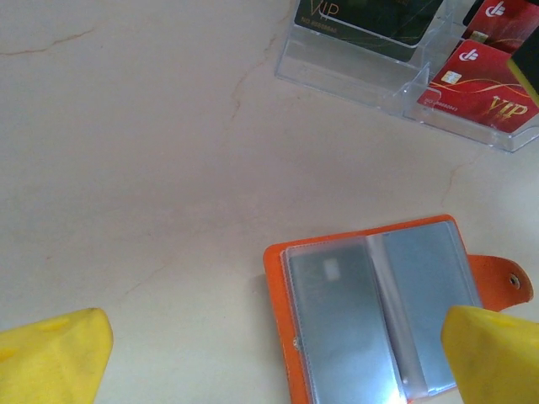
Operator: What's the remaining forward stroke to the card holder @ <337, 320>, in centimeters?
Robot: approximately 6.1 cm
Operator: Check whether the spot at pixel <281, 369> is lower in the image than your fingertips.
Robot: yep
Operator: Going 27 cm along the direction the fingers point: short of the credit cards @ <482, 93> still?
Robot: nope
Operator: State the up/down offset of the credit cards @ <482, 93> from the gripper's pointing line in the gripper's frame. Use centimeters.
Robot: 4.0 cm up
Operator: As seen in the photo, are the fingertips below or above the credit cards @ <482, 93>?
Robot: below
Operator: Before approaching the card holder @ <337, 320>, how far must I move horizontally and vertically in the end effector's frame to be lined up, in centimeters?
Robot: 3.3 cm right, 6.0 cm down
